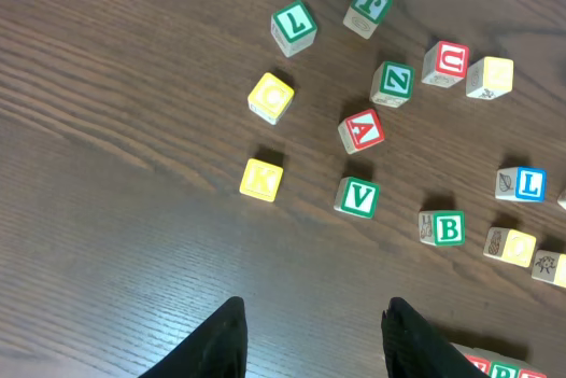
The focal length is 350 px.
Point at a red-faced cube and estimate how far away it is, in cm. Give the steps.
Position in the image: (361, 133)
Opposite edges: (341, 139), (380, 123)
Span in the image = √((380 − 341)² + (139 − 123)²) = 42 px
True span ≈ 3.7 cm
Distance from the camera = focal length × true span ÷ span in the image = 350 × 3.7 ÷ 42 = 30.8 cm
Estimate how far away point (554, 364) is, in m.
0.361
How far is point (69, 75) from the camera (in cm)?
30.3
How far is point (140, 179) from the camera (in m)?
0.309
